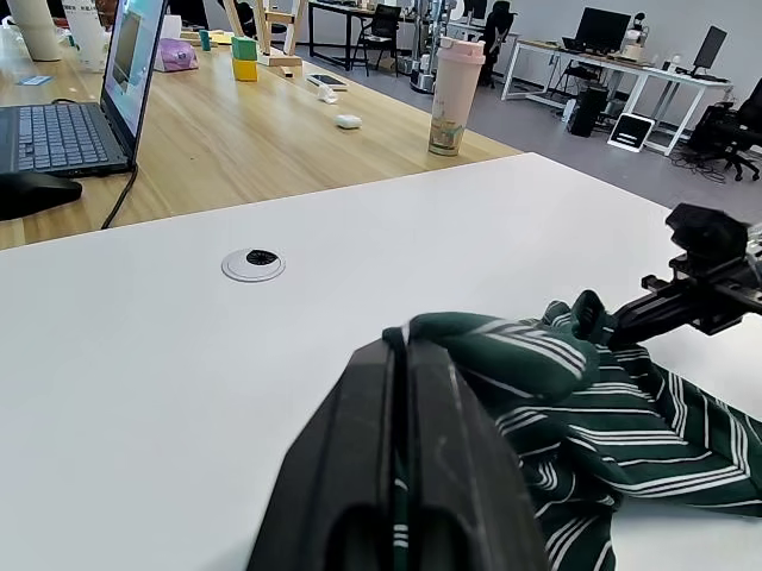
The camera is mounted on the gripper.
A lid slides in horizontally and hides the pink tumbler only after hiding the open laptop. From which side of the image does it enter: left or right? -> left
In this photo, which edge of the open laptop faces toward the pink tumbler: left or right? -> right
